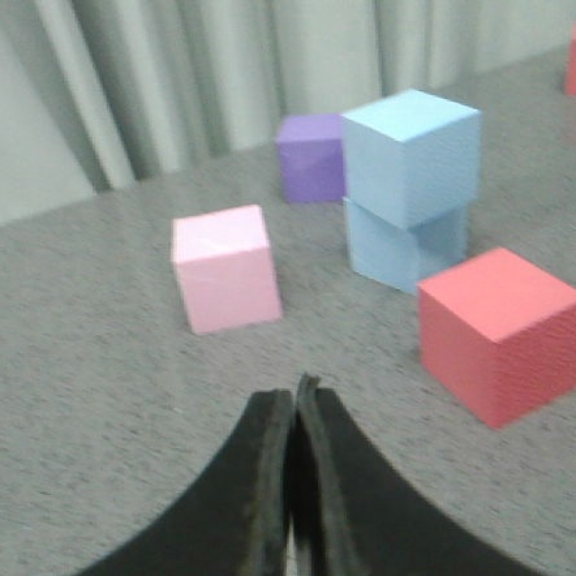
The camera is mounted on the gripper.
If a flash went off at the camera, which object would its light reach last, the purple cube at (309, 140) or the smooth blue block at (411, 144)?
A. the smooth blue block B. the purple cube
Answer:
B
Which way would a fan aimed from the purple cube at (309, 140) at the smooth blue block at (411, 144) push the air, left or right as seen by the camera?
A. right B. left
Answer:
A
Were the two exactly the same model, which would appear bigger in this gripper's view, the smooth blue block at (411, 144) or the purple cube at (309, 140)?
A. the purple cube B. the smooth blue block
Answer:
B
